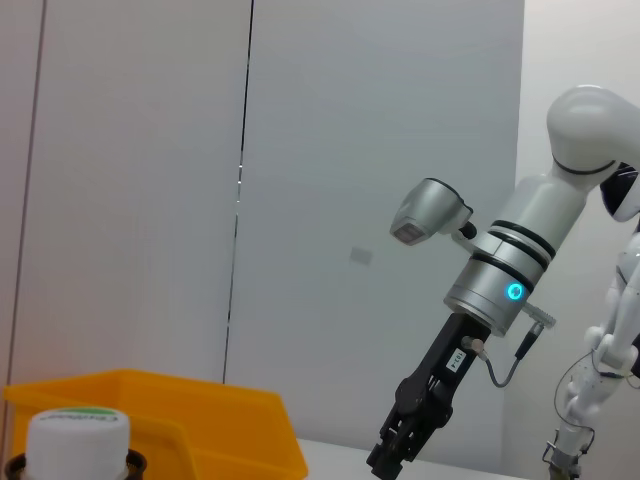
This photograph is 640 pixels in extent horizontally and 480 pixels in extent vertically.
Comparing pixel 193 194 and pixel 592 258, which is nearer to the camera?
pixel 193 194

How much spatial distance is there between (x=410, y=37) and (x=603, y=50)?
1.566 meters

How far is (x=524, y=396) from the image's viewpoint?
2172 mm

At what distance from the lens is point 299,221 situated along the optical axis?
90.5cm

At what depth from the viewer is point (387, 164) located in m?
0.877

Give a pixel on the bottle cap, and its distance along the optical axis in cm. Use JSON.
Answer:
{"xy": [79, 433], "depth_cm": 19.6}

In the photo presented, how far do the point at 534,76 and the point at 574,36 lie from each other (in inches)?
7.37

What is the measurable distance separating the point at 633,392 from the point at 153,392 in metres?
2.038

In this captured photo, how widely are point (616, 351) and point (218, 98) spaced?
1352 mm

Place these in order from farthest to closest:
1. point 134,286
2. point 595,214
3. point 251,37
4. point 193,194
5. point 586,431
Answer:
point 595,214, point 586,431, point 251,37, point 193,194, point 134,286

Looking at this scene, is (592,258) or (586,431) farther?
(592,258)

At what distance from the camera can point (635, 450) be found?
83.90 inches

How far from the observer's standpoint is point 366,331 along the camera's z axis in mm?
868

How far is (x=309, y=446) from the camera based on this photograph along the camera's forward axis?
2.728 ft

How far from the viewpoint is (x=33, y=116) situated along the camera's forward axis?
0.558 m

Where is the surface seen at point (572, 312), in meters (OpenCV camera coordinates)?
(0.923, 0.250, 2.191)

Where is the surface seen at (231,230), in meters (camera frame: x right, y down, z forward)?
(-0.124, -0.018, 0.923)

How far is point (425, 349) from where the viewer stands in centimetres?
84.5
